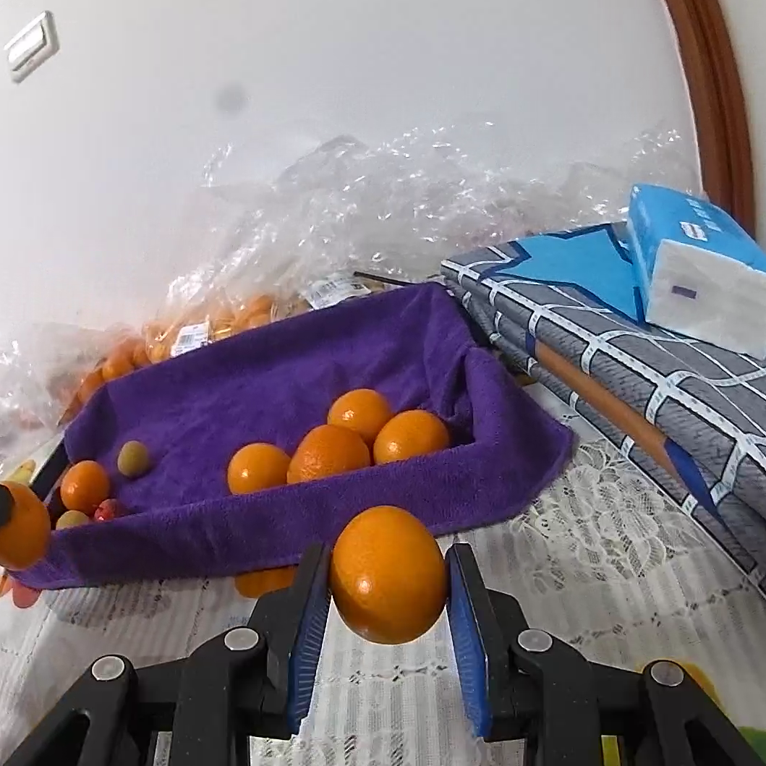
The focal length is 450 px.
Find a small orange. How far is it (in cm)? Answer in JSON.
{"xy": [409, 435], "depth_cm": 19.7}
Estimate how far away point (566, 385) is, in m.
0.22
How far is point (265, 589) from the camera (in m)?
0.19
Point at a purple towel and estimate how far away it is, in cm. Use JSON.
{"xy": [269, 383], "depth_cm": 33.7}
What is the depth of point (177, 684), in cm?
6.9
